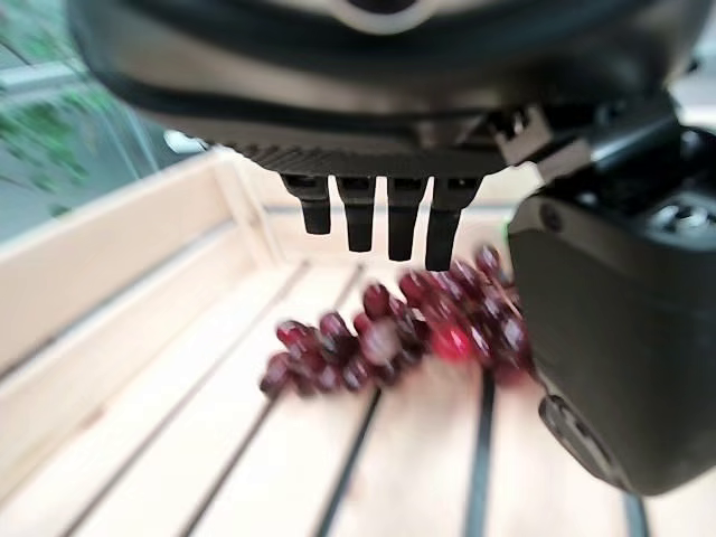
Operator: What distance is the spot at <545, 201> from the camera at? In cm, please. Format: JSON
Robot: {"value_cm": 6.3}
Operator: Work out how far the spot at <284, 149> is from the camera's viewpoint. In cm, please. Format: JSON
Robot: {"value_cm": 6.4}
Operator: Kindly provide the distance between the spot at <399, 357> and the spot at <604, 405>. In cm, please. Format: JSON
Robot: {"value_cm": 13.1}
